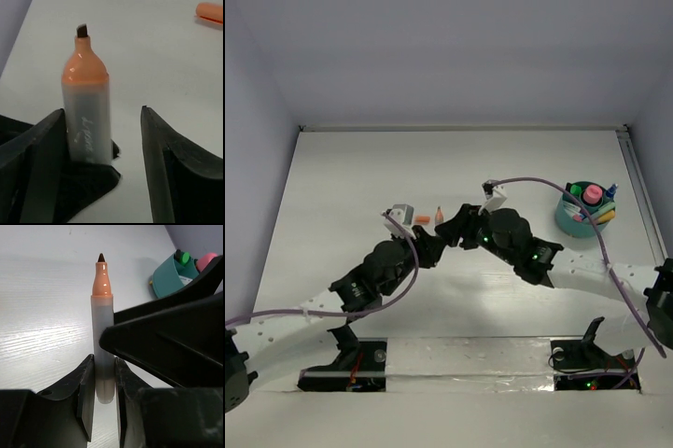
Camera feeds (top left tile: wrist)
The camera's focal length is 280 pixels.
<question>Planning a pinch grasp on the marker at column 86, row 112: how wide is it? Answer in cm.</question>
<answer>2.3cm</answer>
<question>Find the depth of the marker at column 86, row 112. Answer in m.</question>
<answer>Somewhere near 0.141m.</answer>
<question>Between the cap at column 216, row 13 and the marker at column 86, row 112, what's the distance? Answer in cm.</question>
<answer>Around 22.2cm.</answer>
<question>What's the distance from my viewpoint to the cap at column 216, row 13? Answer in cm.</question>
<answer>30.2cm.</answer>
